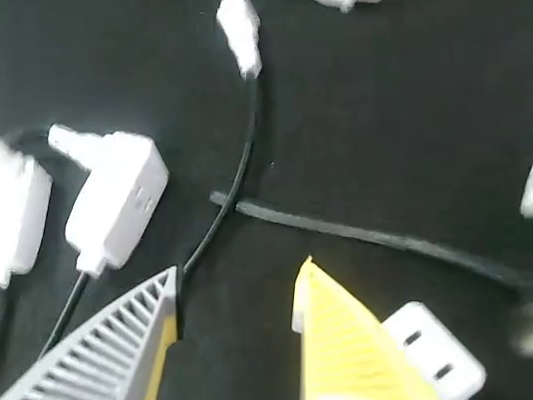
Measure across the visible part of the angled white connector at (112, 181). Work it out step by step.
Real size ≈ 5.7 cm
Edge pixels: (104, 135), (127, 262)
Size in pixels = √((127 − 104)² + (262 − 135)²) = 129 px
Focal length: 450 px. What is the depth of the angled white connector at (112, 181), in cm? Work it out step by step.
Depth = focal length × real size / size in pixels = 450 × 5.7 / 129 = 19.9 cm
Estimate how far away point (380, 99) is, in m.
0.212
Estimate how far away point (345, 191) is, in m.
0.194
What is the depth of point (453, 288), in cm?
16.6
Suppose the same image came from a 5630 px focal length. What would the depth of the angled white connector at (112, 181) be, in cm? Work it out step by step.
Depth = focal length × real size / size in pixels = 5630 × 5.7 / 129 = 248.8 cm
